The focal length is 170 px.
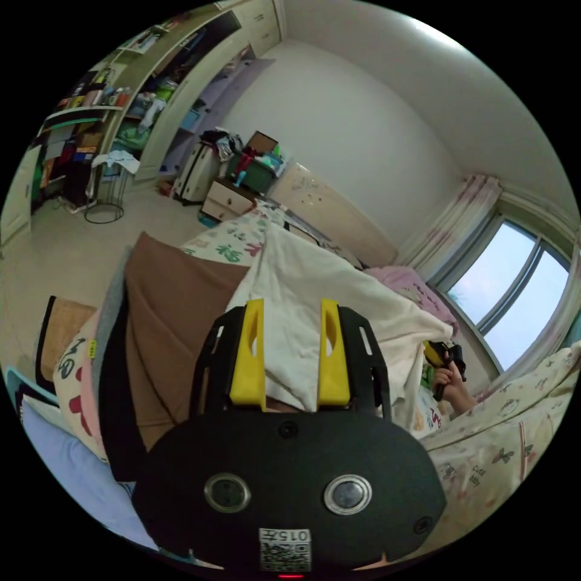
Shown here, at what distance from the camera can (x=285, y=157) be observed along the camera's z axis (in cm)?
207.4

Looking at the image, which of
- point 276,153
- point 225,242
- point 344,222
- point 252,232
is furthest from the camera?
point 344,222

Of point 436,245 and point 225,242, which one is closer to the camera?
point 225,242

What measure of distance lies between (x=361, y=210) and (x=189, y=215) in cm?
272.7

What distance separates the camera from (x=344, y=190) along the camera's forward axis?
243.3 cm

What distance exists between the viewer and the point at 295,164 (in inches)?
85.79

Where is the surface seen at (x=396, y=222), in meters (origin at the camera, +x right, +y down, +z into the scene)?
(1.941, -1.384, 2.640)

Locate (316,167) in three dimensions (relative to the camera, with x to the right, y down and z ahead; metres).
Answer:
(0.390, -2.046, 2.235)

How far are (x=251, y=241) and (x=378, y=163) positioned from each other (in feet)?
9.110

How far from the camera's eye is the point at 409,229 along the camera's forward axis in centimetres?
268.1

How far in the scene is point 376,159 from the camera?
6.748ft

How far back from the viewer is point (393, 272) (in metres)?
1.871

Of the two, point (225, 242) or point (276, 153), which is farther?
point (276, 153)

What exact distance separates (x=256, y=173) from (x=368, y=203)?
1891 millimetres

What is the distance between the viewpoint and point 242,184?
196.4 centimetres

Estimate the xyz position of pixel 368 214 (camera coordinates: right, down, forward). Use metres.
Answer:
(1.359, -1.450, 2.617)

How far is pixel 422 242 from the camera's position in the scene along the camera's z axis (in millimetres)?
2379

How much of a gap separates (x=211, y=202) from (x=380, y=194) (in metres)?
2.696

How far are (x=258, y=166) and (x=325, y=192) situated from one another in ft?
3.763

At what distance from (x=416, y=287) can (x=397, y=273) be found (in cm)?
29.5

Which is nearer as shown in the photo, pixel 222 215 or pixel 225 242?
pixel 225 242

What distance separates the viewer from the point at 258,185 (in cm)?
207.0

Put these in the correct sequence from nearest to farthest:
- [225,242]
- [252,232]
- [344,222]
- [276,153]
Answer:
[225,242]
[252,232]
[276,153]
[344,222]
